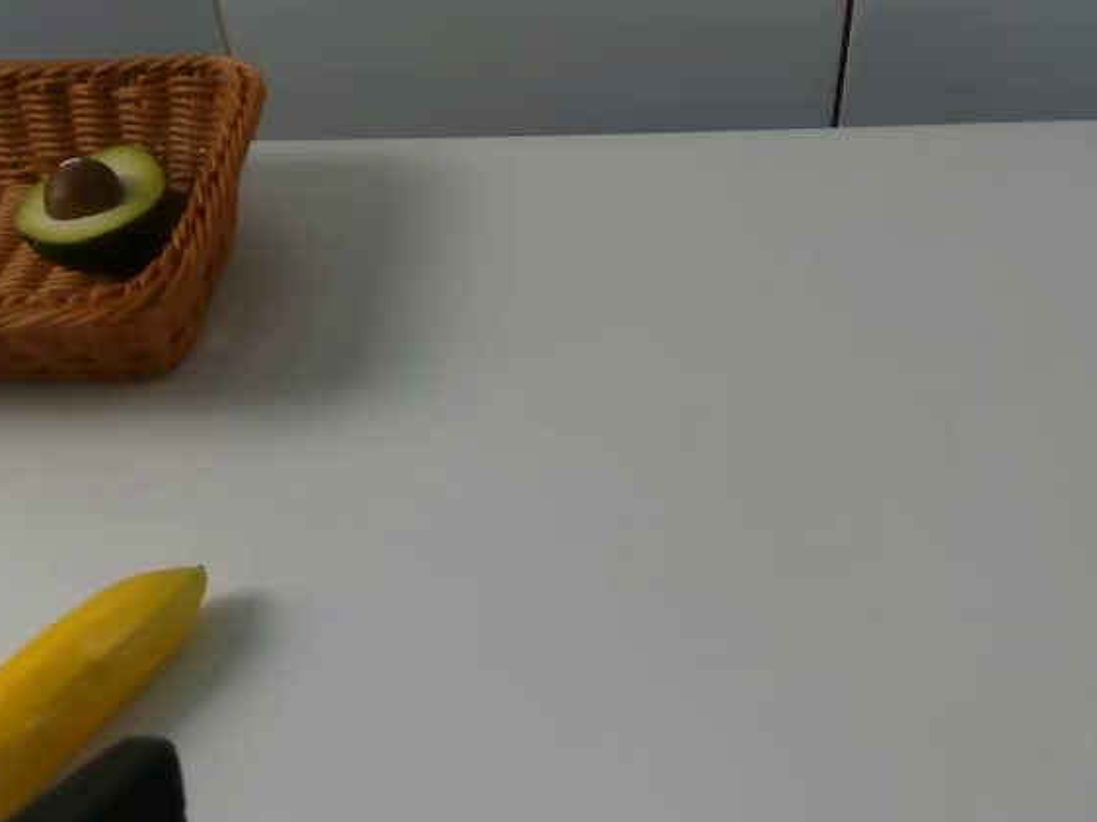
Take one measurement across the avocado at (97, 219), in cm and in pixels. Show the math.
True size ≈ 6.9 cm
Endpoints: (49, 259), (160, 167)
Apparent size = √((160 - 49)² + (259 - 167)²) = 144 px
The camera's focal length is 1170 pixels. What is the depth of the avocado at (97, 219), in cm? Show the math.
Depth = focal length · true size / apparent size = 1170 · 6.9 / 144 = 56.1 cm
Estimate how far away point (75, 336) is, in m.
0.482
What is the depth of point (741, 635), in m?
0.434
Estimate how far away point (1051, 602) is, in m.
0.441
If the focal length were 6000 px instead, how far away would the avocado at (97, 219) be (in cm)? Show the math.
Depth = focal length · true size / apparent size = 6000 · 6.9 / 144 = 287.5 cm
